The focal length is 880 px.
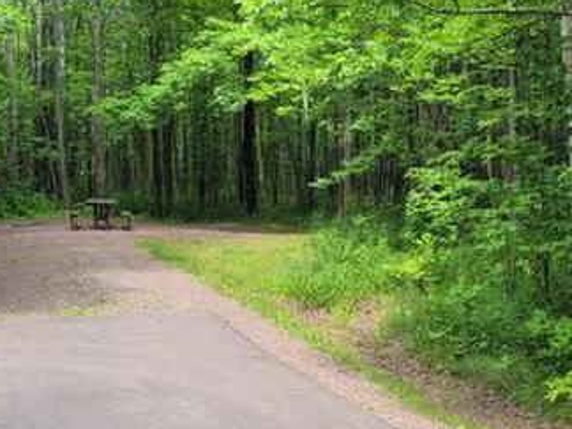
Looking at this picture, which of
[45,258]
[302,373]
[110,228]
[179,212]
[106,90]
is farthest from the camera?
[106,90]

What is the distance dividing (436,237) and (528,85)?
3122 mm

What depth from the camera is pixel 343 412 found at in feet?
27.1

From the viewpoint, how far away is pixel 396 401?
897cm

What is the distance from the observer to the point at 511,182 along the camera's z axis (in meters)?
12.1

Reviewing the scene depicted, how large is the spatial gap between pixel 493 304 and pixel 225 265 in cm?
694

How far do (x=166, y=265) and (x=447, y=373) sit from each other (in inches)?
299

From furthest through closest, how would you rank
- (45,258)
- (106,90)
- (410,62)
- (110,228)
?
(106,90), (110,228), (45,258), (410,62)

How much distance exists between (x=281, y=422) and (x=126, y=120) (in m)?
22.3

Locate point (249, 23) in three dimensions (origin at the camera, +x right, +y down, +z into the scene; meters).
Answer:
(-0.77, -4.12, 19.63)

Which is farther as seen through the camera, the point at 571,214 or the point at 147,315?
the point at 147,315

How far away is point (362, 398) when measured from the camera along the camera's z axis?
29.3 feet

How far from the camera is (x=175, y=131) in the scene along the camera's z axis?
124 feet

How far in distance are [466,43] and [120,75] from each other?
2827 cm

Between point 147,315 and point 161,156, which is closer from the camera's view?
point 147,315

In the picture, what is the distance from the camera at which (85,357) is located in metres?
9.88

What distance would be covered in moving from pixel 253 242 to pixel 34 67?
2450 cm

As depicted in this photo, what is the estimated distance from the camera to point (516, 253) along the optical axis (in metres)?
10.8

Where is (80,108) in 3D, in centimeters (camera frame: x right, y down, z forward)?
(-852, -435, 3773)

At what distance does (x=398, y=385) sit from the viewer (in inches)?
381

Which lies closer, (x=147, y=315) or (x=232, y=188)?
(x=147, y=315)

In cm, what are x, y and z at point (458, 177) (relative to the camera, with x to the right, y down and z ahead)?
(238, -51, 1212)

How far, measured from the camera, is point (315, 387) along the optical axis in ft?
29.9
